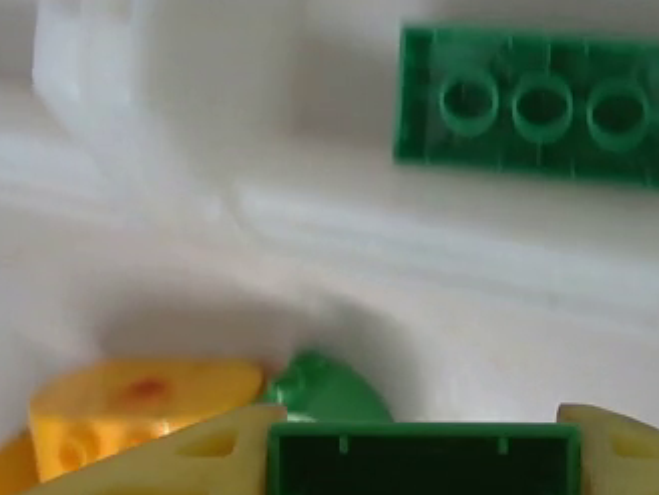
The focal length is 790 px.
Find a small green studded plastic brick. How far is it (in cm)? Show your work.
Location: (597, 109)
Edge pixels: (540, 173), (555, 37)
Span in pixels = √((555 − 540)² + (173 − 37)²) = 137 px
Real span ≈ 2.9 cm
Distance from the camera = focal length × real span ÷ span in pixels = 790 × 2.9 ÷ 137 = 16.7 cm
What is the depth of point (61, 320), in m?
0.234
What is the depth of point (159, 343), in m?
0.229
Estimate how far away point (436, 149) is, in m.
0.175
